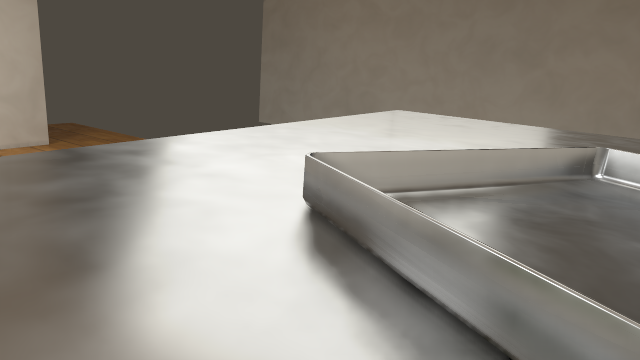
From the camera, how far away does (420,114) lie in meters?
1.034

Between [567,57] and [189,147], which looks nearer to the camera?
[189,147]

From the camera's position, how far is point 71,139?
4964 millimetres

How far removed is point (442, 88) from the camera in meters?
5.921

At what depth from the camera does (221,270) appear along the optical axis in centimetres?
19.3

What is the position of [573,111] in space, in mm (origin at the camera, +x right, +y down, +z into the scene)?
(3037, -821, 5178)

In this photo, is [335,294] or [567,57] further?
[567,57]

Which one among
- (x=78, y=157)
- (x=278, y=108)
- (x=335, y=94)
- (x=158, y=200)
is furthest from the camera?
(x=278, y=108)

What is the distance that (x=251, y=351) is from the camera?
140 mm

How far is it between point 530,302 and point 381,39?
21.325 ft

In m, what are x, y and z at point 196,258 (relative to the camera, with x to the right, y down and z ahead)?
(-0.058, 0.037, 0.203)

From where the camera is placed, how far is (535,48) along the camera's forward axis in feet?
17.273

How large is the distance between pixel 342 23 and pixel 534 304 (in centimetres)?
681.7

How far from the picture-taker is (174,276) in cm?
18.4

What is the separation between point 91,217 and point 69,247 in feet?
0.135

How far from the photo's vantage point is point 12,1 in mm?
4087

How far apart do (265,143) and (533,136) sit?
520 mm

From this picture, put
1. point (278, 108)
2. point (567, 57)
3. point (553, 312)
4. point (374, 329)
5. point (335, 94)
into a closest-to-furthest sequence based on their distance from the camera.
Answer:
point (553, 312) < point (374, 329) < point (567, 57) < point (335, 94) < point (278, 108)

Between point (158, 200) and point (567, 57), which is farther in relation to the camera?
point (567, 57)

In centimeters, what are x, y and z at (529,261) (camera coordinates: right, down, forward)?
(10.7, 4.2, 22.1)

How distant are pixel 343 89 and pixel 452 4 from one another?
193.8 centimetres

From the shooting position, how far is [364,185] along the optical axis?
0.219 m

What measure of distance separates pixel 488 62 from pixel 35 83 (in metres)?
5.223
